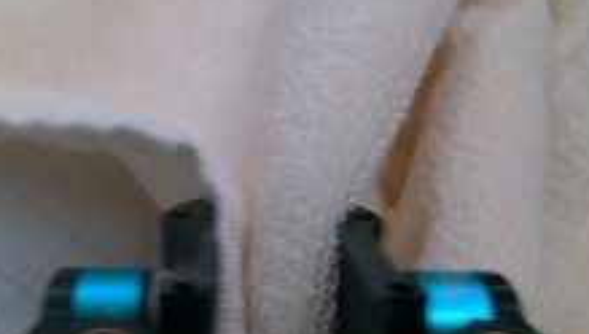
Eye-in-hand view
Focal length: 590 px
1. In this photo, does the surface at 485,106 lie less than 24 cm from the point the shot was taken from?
Yes
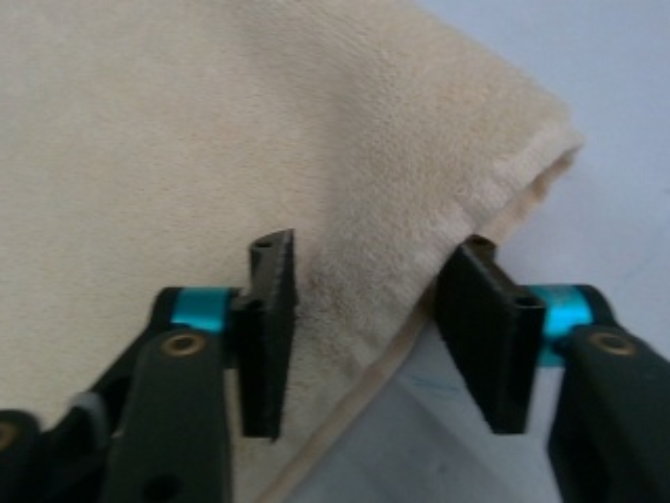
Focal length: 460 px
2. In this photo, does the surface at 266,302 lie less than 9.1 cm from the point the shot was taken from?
Yes
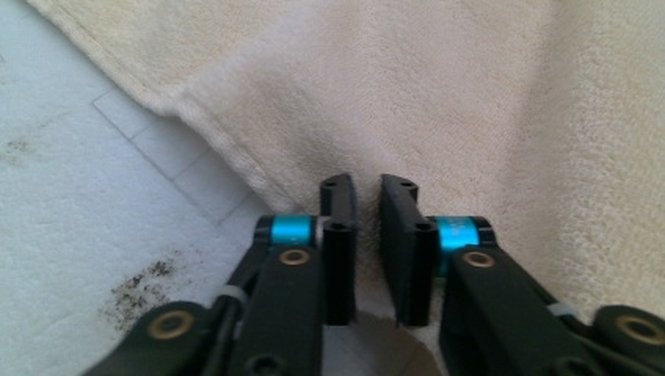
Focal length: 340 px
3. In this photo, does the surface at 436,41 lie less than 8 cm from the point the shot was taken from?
No
